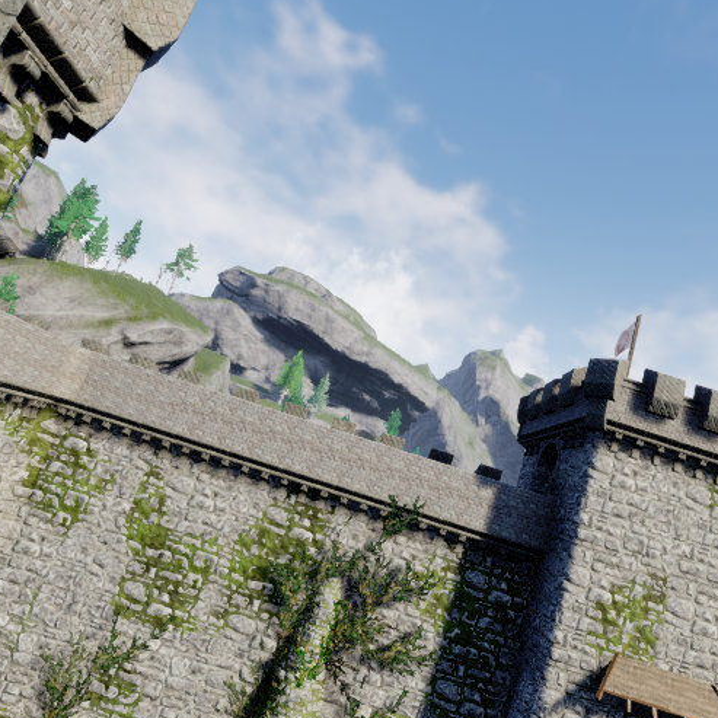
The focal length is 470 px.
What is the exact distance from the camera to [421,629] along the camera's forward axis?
20595 mm

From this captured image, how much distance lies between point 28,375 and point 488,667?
24.4 metres

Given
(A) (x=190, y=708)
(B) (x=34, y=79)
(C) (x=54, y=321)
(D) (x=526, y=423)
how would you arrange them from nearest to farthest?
1. (B) (x=34, y=79)
2. (A) (x=190, y=708)
3. (D) (x=526, y=423)
4. (C) (x=54, y=321)

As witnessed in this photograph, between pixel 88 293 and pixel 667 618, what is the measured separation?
66401mm

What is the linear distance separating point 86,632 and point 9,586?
4.13 m

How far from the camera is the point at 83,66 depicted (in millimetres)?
9413

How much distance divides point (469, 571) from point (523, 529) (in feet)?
10.9

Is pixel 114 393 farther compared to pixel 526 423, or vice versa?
pixel 526 423

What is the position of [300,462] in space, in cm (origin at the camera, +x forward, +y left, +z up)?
(2262, 269, -510)

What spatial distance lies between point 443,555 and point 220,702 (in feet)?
38.7

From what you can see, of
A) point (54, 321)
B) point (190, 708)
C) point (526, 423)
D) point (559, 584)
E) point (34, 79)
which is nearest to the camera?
point (34, 79)

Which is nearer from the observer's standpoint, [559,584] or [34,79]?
[34,79]

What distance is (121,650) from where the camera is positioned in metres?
21.2

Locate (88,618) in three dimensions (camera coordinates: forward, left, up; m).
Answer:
(21.57, 12.07, -11.80)

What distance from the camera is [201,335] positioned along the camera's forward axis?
72.7 meters

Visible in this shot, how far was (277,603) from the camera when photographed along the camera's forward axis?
21.4 metres

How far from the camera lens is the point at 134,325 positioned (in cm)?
6246

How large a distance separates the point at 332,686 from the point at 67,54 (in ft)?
77.1

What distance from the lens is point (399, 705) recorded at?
20094 mm

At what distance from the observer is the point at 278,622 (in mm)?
21213

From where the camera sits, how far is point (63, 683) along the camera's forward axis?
2072cm

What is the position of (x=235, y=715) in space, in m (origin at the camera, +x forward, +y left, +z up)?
(20.27, 5.39, -15.88)

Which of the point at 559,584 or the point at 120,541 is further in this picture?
the point at 120,541
